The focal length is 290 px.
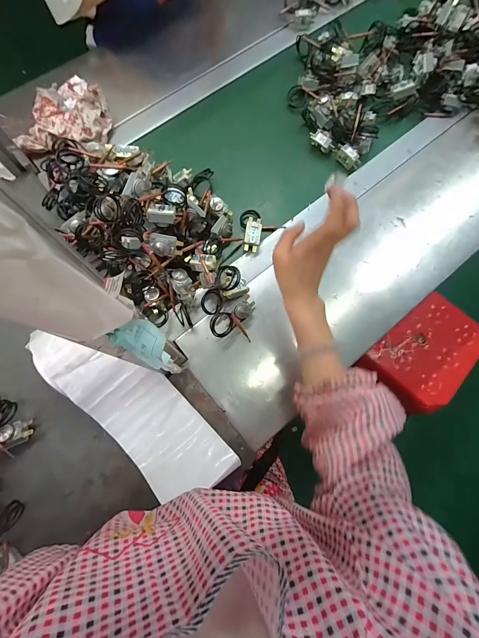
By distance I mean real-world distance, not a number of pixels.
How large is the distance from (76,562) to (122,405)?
0.658ft

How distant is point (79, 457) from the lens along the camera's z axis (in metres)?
0.43

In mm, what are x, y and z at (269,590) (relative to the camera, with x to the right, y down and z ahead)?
(20, 181, 195)

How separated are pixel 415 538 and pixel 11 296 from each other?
30.5 centimetres

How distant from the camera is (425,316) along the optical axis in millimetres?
767

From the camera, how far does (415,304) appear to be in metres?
0.51

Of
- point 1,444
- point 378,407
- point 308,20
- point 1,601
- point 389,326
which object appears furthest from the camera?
point 308,20

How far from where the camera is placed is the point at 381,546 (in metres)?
0.23

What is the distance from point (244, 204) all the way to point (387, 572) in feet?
1.81

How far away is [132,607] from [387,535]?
7.79 inches

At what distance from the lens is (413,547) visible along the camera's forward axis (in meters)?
0.22

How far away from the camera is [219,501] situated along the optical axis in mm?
314

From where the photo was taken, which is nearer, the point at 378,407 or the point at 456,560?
the point at 456,560

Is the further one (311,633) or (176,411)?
(176,411)

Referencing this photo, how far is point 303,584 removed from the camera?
219 mm

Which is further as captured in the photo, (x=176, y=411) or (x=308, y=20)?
(x=308, y=20)

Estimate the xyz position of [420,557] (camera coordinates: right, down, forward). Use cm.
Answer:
(13.6, 17.9, 21.9)

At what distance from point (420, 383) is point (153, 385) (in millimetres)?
652

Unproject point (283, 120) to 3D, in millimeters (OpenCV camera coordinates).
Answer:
(93, -424, 622)

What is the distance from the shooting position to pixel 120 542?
0.863 ft

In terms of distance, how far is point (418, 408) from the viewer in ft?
2.36

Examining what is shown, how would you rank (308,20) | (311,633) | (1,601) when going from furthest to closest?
(308,20), (1,601), (311,633)

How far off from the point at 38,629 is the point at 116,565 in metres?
0.06
